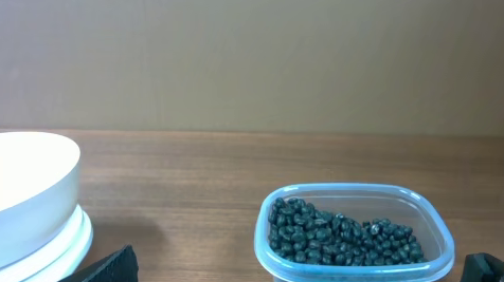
How far do I need to slide sideways to line up with the round plain white bowl at (24, 168) (centimeters)? A rough figure will do. Digits only. Use signs: + is right. -29
How far forward must the end effector still travel before its fingertips come level with the round plain white bowl at (24, 168) (centimeters)? A rough figure will do. Digits only. 24
